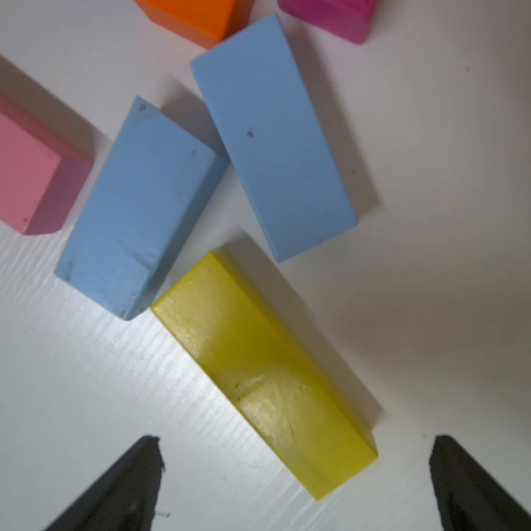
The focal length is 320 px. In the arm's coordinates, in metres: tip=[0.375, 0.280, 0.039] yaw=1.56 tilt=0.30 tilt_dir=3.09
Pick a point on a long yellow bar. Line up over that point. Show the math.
Long yellow bar: pixel (265, 377)
Spot straight below the gripper: (290, 423)
Error right in the picture ≈ -0.009 m
Error up in the picture ≈ 0.017 m
Picture right, in the arm's axes = (cos(yaw), sin(yaw)) = (cos(1.56), sin(1.56)) = (0.011, 1.000)
Picture up, in the arm's axes = (-sin(yaw), cos(yaw)) = (-1.000, 0.011)
Move = error right × picture right + error up × picture up = -0.009 × (0.011, 1.000) + 0.017 × (-1.000, 0.011) = (-0.017, -0.009) m
Target = tip + move = (0.375, 0.280) + (-0.017, -0.009) = (0.358, 0.271) m
Length of the move = √((-0.017)² + (-0.009)²) = 0.019 m
Lined up already (within 0.02 m)? 0.019 < 0.02, so yes
